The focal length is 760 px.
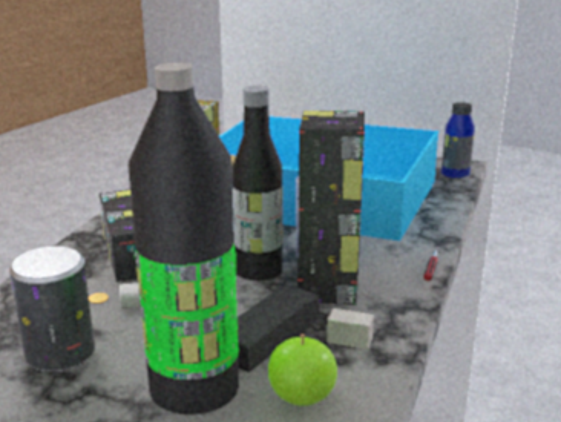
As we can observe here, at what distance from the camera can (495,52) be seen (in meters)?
1.361

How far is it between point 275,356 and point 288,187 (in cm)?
40.3

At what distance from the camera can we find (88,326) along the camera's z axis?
0.753m

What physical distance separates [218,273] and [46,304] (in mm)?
188

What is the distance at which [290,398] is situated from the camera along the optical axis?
68.0 cm

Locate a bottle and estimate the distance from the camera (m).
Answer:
(459, 141), 1.222 m

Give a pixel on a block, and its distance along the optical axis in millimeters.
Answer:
(350,329), 785 millimeters

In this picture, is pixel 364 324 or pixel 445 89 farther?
pixel 445 89

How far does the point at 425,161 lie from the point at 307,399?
53.8 cm

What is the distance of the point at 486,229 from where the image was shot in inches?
58.44

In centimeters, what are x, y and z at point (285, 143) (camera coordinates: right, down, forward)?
(0.8, -11.4, 129.3)

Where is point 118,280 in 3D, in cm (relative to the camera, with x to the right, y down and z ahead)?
(-20.0, 8.5, 92.0)

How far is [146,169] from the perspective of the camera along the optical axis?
602mm

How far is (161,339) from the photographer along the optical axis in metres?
0.660

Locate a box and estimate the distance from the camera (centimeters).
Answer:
[330, 203], 82.6 centimeters

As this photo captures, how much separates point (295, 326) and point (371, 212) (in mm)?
276

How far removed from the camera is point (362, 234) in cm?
104.4

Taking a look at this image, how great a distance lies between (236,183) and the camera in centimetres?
88.7
